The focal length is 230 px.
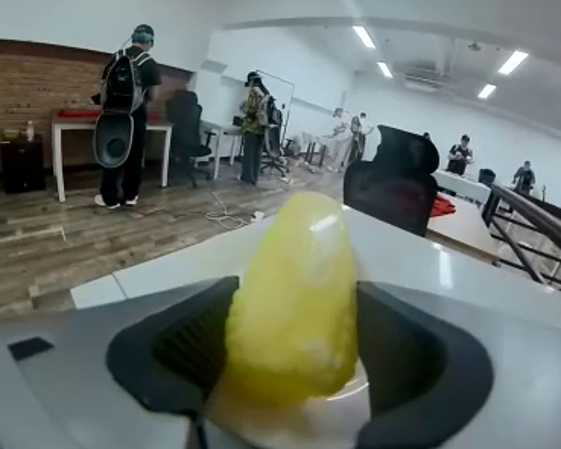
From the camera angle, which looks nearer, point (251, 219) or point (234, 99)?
point (251, 219)

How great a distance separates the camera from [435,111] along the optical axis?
414.0 centimetres

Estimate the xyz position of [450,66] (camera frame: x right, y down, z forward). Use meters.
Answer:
(3.733, -3.252, 3.413)

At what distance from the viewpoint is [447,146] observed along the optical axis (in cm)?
428.8

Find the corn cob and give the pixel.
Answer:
(294, 294)

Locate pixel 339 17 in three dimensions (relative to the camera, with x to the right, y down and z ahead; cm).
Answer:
(51.1, -181.3, 146.8)

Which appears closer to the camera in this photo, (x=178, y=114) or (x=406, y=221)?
(x=406, y=221)

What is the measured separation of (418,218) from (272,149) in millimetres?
2377

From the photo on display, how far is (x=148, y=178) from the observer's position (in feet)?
8.525

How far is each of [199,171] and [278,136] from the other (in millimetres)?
1203

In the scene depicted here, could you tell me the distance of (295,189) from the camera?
11.128 feet

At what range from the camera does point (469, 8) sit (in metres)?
0.883

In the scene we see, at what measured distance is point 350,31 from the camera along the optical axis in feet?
11.407

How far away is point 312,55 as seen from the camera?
3804 mm

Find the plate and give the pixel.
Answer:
(324, 416)

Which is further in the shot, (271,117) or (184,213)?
(271,117)

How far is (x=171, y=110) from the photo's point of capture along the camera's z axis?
2.605m

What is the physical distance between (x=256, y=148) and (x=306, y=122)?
2.233m

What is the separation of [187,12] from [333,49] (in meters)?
3.291
